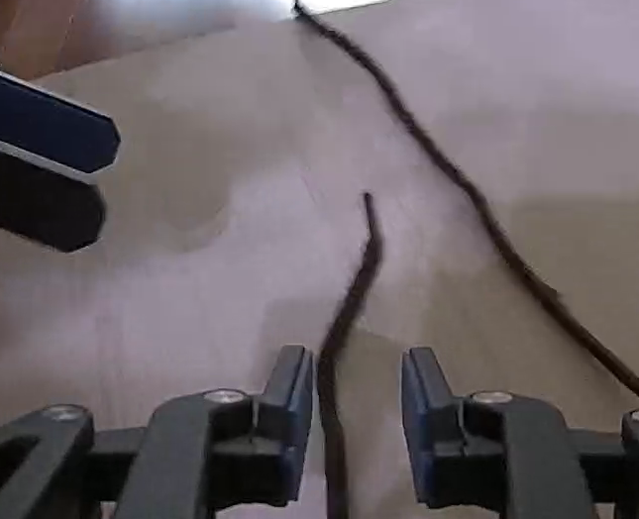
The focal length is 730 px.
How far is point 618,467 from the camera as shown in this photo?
7.7 centimetres

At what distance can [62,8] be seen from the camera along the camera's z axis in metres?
1.588

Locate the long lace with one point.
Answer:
[420,139]

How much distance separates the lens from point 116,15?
1.549 m

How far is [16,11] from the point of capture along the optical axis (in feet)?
5.230

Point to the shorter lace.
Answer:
[332, 415]
